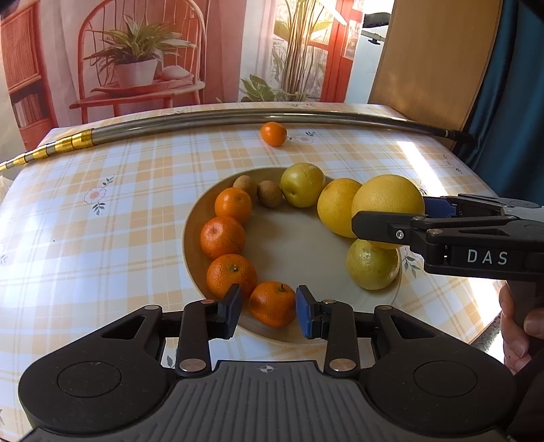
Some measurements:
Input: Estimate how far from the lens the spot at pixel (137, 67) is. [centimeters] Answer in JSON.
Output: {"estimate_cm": 58.0}
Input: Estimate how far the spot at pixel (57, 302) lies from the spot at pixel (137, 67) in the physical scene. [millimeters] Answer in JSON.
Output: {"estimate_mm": 721}
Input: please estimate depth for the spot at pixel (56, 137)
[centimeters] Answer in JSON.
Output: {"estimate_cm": 36.6}
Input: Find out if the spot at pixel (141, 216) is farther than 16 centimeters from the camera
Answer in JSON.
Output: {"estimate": true}
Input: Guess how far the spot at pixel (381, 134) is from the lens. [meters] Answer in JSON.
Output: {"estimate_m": 0.458}
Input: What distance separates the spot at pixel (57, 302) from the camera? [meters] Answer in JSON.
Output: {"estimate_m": 0.167}
